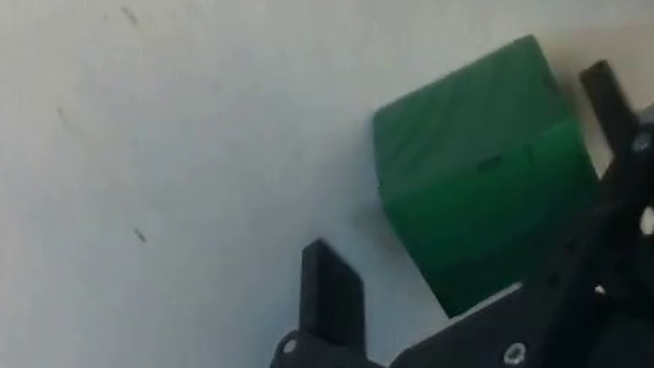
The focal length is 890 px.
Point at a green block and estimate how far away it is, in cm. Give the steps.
Position in the image: (483, 189)
Opposite edges: (392, 227), (579, 124)
Span in pixels = sqrt((579 - 392)^2 + (227 - 124)^2) = 213 px
Physical span ≈ 5.0 cm
Distance from the camera = focal length * physical span / span in pixels = 890 * 5.0 / 213 = 20.9 cm
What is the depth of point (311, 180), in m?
0.269
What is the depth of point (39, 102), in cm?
25.2
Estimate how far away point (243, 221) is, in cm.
27.8
